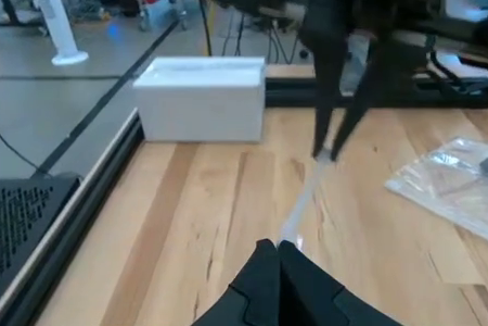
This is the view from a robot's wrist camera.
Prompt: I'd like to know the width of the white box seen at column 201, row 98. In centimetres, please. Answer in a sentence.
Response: From the image, the width of the white box seen at column 201, row 98 is estimated at 15.9 cm.

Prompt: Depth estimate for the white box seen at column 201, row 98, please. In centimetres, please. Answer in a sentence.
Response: Seen from the camera, the white box seen at column 201, row 98 lies at a depth of 42.8 cm.

